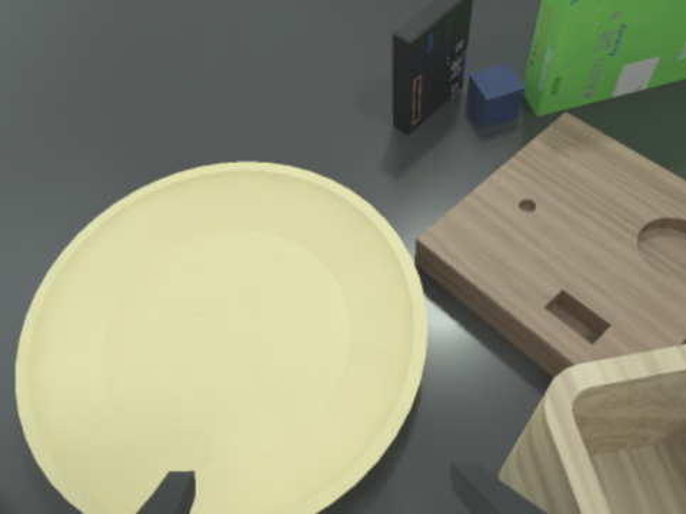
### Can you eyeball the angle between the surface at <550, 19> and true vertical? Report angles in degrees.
0 degrees

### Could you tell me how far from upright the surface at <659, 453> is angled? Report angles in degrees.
90 degrees

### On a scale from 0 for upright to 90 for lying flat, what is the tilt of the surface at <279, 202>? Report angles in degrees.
66 degrees

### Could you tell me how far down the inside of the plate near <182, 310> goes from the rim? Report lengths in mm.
12 millimeters

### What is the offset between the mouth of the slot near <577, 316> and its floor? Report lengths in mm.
11 millimeters

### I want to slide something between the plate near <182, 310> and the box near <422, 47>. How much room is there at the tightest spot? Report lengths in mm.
49 millimeters

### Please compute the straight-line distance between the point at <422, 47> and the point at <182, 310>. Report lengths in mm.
144 millimeters

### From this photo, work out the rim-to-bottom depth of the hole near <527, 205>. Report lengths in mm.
4 millimeters

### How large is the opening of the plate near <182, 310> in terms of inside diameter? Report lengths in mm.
146 millimeters

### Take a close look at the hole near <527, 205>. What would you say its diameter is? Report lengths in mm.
6 millimeters

